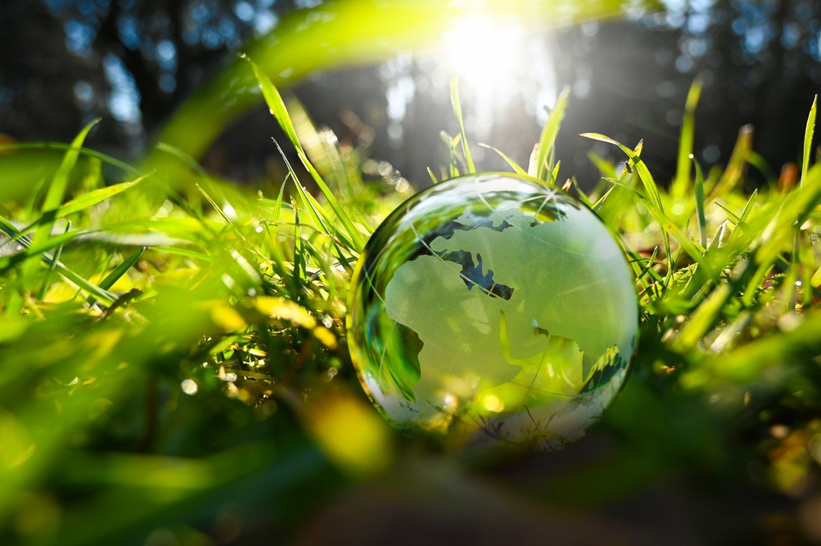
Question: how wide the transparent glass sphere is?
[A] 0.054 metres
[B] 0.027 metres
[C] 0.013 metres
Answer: [A] 0.054 metres

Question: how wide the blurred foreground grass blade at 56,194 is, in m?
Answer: 0.005 metres

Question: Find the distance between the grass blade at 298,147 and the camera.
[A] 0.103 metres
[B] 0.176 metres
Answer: [B] 0.176 metres

